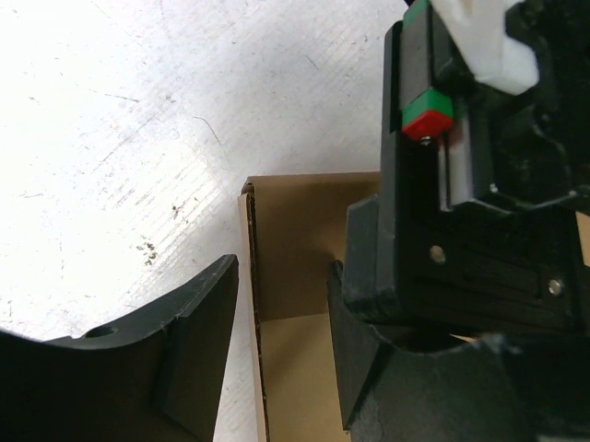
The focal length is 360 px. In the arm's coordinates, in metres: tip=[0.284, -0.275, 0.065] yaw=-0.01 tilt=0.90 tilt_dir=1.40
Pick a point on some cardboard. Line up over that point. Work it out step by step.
Cardboard: pixel (293, 215)
Spot straight below the gripper: (278, 264)
Gap right in the picture ~ 0.006 m
Gap up in the picture ~ 0.021 m
Picture right, in the arm's axes = (cos(yaw), sin(yaw)) = (cos(-0.01), sin(-0.01)) = (1.000, -0.010)
Picture up, in the arm's axes = (-sin(yaw), cos(yaw)) = (0.010, 1.000)
Move = gap right * picture right + gap up * picture up = 0.006 * (1.000, -0.010) + 0.021 * (0.010, 1.000) = (0.006, 0.021) m
Goal = tip + move = (0.284, -0.275) + (0.006, 0.021) = (0.290, -0.254) m
Length of the move = sqrt(0.006**2 + 0.021**2) = 0.022 m
Already lined up (within 0.02 m)? 0.022 >= 0.02, so no
